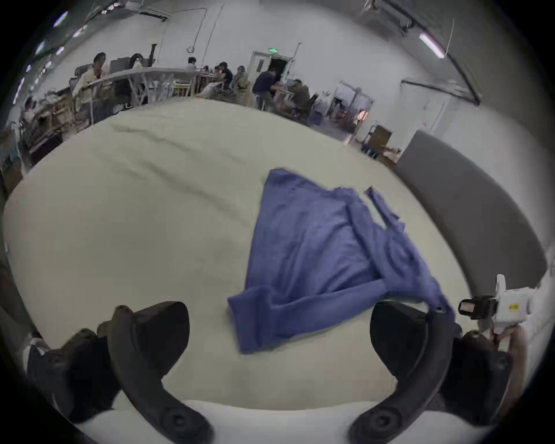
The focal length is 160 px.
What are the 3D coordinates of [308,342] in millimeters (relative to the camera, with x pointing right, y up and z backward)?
(35, -138, -155)

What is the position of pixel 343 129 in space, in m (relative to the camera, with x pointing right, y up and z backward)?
(2.808, 3.980, -5.953)

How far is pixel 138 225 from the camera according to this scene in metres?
0.170

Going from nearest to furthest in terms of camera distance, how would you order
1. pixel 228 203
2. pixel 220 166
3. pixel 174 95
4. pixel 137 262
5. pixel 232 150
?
pixel 137 262
pixel 228 203
pixel 220 166
pixel 232 150
pixel 174 95

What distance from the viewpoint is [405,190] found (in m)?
0.882

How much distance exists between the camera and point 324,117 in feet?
16.279

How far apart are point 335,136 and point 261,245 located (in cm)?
584.6

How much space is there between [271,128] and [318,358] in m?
0.817

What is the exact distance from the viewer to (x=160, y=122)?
420 millimetres

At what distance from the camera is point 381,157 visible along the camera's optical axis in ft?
12.521

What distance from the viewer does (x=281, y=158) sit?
0.449m

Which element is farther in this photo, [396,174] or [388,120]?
[388,120]

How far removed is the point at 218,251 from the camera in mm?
194

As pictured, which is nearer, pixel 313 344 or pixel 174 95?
pixel 313 344

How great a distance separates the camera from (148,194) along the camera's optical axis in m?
0.207

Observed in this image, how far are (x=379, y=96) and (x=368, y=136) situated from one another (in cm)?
234.7

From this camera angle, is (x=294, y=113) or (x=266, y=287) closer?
(x=266, y=287)

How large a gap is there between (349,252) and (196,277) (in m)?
0.238

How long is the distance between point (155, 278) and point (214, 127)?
538 millimetres

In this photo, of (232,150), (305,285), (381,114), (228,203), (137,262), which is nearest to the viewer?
(137,262)

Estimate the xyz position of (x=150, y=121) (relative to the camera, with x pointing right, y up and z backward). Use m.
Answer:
(-0.462, 0.366, -0.405)

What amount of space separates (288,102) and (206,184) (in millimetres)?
4238

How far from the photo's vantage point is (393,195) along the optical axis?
662mm
